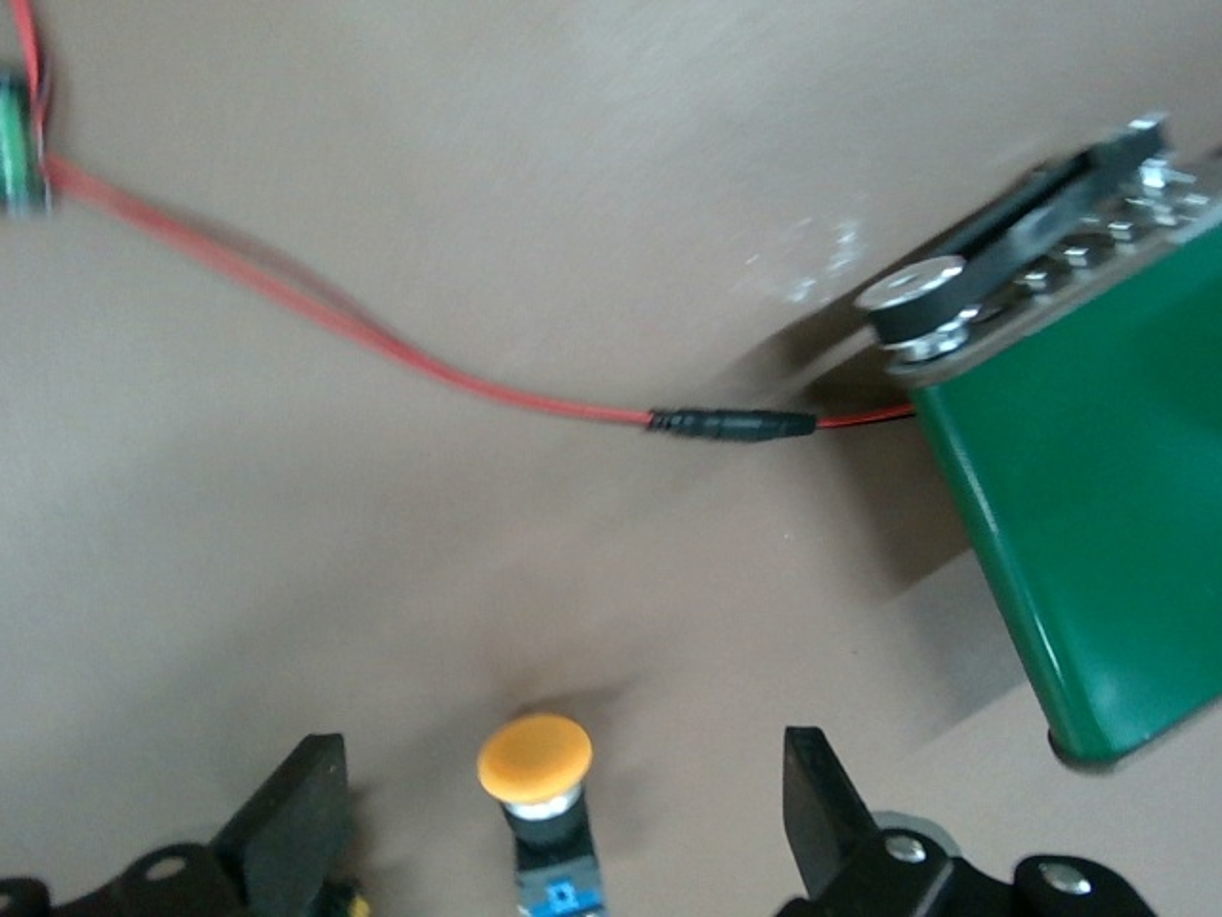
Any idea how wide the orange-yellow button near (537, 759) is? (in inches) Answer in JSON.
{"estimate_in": 1.5}
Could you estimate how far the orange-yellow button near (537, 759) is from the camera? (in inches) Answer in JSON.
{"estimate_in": 9.8}
